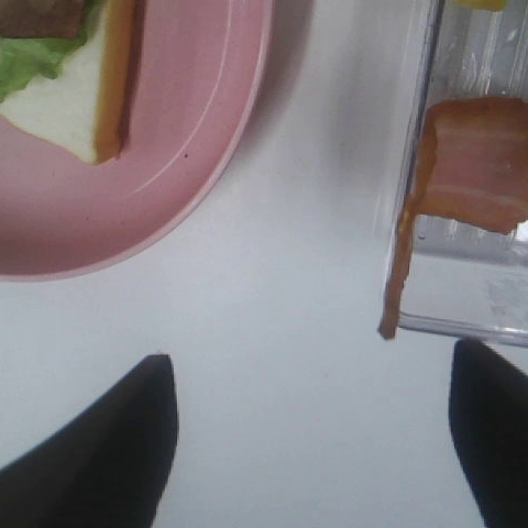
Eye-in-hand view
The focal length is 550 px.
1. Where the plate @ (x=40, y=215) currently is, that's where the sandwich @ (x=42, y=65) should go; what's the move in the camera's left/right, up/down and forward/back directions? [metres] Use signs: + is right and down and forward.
-0.019, 0.049, 0.038
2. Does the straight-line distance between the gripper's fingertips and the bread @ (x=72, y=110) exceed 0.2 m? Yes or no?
no
